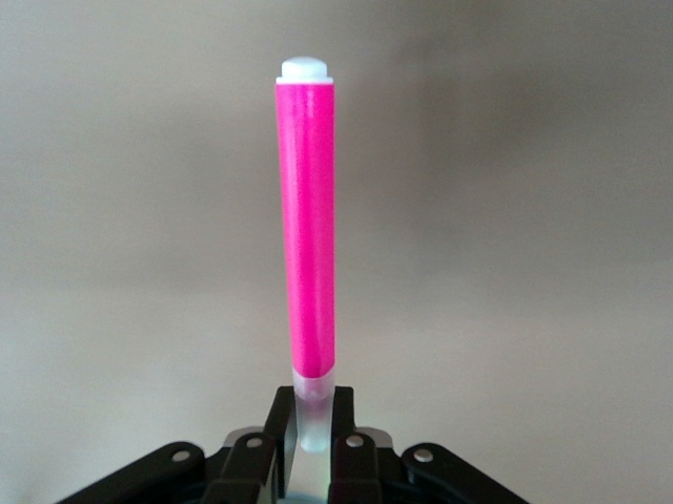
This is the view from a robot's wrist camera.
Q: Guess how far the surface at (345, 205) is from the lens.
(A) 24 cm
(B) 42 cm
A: A
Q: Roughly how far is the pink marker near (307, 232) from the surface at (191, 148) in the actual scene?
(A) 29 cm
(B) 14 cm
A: B
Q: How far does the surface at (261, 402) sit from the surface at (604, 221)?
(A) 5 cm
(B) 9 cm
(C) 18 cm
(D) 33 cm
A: D
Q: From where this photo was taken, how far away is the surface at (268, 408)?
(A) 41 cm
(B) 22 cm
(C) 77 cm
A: A
